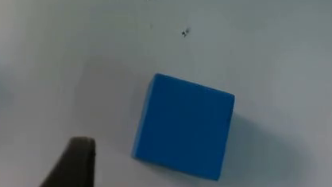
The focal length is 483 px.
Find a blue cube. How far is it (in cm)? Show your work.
Location: (184, 125)
Edge pixels: (141, 115), (227, 137)
Size in pixels = √((227 − 141)² + (137 − 115)²) = 89 px
Physical size ≈ 5.0 cm
Depth = focal length × physical size / size in pixels = 483 × 5.0 / 89 = 27.1 cm
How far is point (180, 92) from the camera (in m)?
0.283
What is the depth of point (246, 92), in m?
0.332
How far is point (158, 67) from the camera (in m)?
0.336
